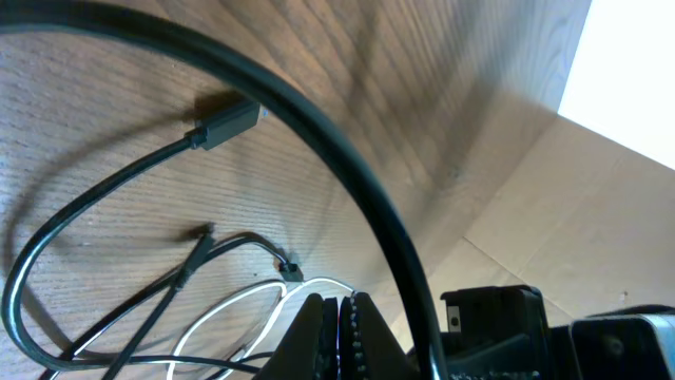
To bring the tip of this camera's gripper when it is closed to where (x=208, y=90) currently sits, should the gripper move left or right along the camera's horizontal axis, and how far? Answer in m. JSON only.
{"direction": "left", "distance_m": 0.052}

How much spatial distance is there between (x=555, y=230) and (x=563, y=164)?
0.170 metres

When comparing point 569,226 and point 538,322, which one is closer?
point 538,322

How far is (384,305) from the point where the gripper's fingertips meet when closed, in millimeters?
679

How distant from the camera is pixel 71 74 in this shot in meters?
0.101

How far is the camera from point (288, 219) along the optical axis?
24.0 cm

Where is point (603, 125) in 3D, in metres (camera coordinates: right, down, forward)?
(0.636, -0.157, 0.817)

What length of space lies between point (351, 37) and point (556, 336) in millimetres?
194

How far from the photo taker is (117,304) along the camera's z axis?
171 mm

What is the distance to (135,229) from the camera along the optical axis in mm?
151

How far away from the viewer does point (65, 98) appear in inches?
4.08

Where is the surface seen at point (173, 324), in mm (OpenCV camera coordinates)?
(-105, 85, 216)

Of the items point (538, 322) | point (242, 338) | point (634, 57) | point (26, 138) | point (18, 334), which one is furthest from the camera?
point (634, 57)

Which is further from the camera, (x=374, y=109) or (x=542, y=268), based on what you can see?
(x=542, y=268)

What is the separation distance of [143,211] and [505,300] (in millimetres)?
196

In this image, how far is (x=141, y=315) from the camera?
0.618ft

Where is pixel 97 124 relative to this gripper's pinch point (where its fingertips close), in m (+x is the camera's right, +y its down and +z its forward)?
(-0.081, -0.056, 0.019)

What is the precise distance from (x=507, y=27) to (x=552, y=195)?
0.692 meters

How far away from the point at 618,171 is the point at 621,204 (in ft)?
0.258

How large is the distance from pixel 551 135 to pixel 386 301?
23.82 inches

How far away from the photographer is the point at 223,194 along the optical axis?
0.178 meters

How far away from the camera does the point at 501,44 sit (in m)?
0.333

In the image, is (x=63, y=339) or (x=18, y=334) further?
(x=63, y=339)

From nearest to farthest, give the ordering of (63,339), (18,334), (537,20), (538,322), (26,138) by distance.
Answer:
(26,138), (18,334), (63,339), (538,322), (537,20)

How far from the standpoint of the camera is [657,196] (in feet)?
2.575

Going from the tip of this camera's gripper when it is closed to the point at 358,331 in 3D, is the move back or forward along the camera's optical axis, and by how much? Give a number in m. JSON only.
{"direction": "back", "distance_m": 0.024}

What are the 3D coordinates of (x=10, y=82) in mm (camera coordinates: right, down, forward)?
(-90, -29, 92)
